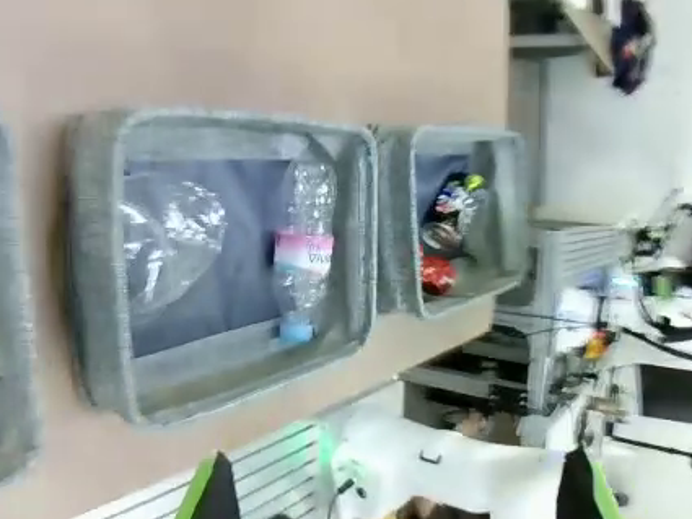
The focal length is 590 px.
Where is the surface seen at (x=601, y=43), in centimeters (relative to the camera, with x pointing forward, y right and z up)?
(215.5, 102.8, 90.5)

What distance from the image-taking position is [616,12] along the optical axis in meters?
2.103

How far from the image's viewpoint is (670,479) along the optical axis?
3.088 m

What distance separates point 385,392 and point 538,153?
294.0 centimetres

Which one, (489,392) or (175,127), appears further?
(489,392)

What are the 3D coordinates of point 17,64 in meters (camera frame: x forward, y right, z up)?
(0.352, -0.227, 0.140)

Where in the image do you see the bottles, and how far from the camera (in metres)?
(302, 249), 0.561 metres

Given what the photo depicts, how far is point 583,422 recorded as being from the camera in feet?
6.905

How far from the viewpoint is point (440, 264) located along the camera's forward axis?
29.12 inches

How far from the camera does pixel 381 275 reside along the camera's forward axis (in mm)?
671

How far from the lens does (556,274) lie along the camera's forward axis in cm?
182.1

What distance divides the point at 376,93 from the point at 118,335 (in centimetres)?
44.3

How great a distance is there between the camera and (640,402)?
2536mm

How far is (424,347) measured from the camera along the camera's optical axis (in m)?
0.831

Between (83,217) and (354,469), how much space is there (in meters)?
0.660

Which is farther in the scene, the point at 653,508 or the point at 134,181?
the point at 653,508

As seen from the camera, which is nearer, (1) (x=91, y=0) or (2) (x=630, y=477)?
(1) (x=91, y=0)

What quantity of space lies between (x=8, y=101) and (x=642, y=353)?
2747mm
